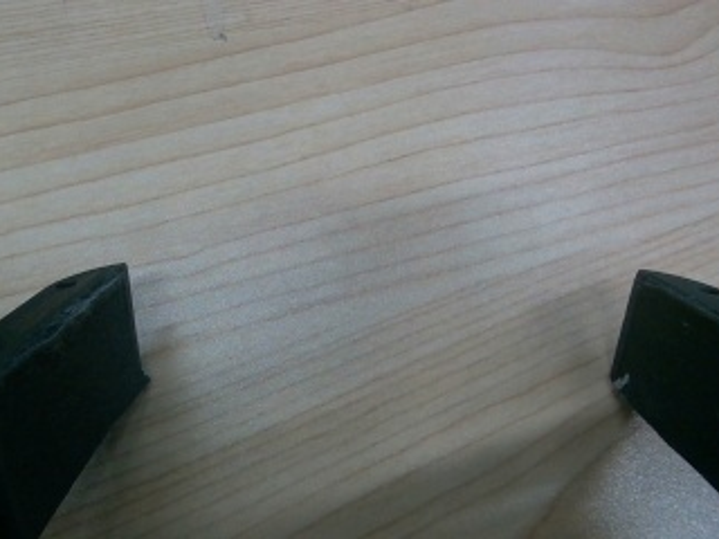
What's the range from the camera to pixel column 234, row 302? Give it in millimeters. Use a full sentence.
The estimated depth of pixel column 234, row 302 from the camera is 99 millimeters.
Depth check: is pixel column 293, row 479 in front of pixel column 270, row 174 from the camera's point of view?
yes
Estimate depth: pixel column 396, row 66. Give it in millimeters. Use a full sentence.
From the viewpoint of this photo, pixel column 396, row 66 is 129 millimeters away.
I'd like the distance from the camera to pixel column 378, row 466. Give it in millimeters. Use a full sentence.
The camera sees pixel column 378, row 466 at a depth of 87 millimeters.
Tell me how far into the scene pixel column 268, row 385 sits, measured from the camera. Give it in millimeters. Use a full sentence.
The camera sees pixel column 268, row 385 at a depth of 92 millimeters.
